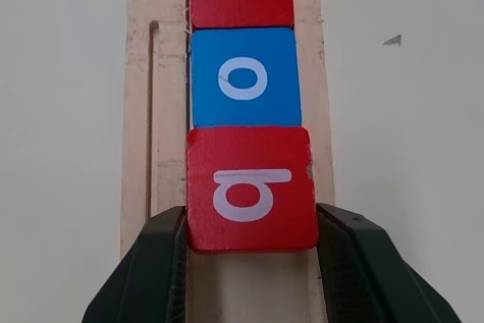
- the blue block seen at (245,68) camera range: 11 cm.
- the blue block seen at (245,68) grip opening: 3 cm.
